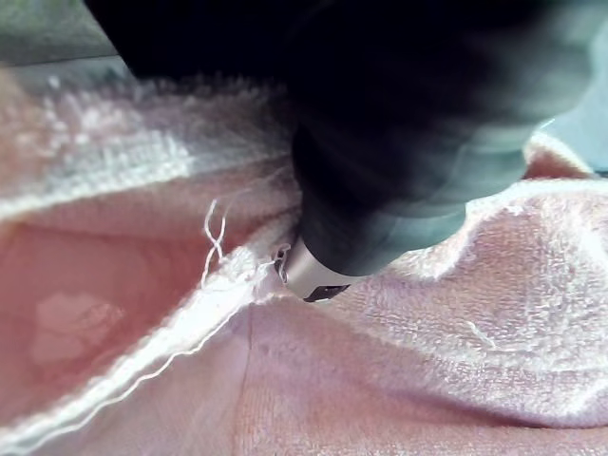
### I want to know how far the cloth seen at (428, 361) is from the camera.
(A) 3.1 cm
(B) 7.3 cm
(C) 4.7 cm
(D) 11.2 cm
D

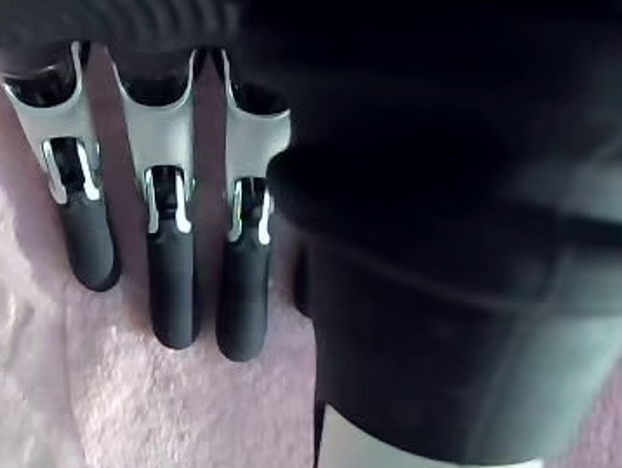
### I want to know how far the spot at (179, 100) is from the camera.
(A) 7.4 cm
(B) 18.5 cm
(C) 29.3 cm
(D) 11.7 cm
D

